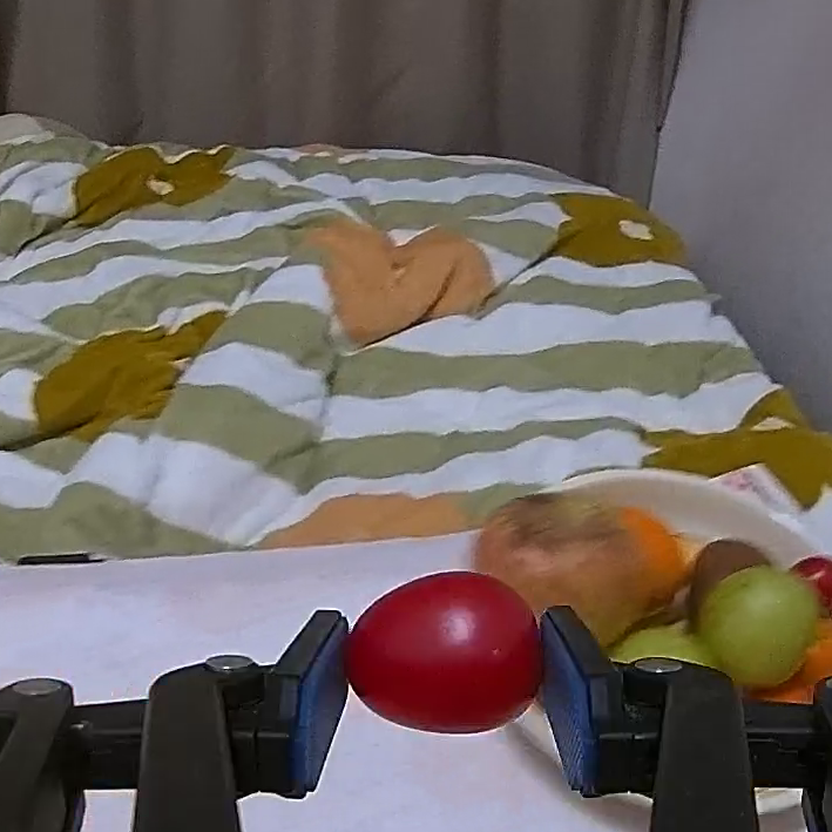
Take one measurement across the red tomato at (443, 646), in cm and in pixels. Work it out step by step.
Physical size ≈ 2.6 cm
Edge pixels: (443, 573), (443, 731)
Size in pixels = 731 - 573 = 158 px
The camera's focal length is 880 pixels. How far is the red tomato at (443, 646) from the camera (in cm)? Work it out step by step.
Distance = focal length · physical size / size in pixels = 880 · 2.6 / 158 = 14.5 cm
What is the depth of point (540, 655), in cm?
14.1
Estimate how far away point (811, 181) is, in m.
1.06
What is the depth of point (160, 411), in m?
0.73
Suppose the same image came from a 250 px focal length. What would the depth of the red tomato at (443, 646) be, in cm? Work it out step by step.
Distance = focal length · physical size / size in pixels = 250 · 2.6 / 158 = 4.1 cm
